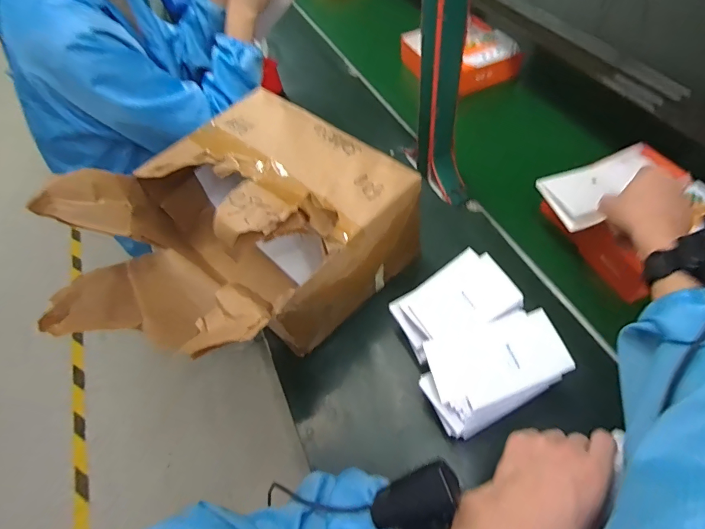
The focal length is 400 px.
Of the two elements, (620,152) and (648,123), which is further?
(648,123)

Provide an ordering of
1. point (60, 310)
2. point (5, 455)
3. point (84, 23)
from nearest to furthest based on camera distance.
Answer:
point (60, 310) < point (84, 23) < point (5, 455)

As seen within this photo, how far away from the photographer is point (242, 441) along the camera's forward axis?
3.833ft

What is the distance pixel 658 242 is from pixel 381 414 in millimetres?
357

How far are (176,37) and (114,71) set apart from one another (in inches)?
13.60

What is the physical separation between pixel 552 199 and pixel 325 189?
0.319 metres

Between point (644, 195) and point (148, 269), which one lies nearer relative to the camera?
point (644, 195)

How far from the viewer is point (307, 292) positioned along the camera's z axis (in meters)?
0.434

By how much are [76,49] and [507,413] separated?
2.455ft

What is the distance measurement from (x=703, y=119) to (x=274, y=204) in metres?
1.291

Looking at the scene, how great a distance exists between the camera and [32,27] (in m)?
0.592

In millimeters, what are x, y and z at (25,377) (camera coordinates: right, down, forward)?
(-1519, 523, 1860)

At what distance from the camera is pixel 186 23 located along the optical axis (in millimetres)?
893

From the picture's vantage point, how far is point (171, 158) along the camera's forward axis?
1.905 feet

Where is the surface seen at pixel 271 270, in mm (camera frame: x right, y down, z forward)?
(-138, 10, 688)

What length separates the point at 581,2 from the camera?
4.889 feet

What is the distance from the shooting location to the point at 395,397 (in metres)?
0.522

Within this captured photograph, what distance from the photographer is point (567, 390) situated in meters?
0.512

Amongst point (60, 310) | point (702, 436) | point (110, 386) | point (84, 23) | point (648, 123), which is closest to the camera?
point (702, 436)

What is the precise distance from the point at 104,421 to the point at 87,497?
0.754 ft

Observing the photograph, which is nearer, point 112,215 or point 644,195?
point 644,195

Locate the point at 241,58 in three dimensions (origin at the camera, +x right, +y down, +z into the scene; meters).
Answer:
(-0.197, -0.365, 0.710)

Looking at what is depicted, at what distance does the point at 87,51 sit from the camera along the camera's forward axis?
580 mm
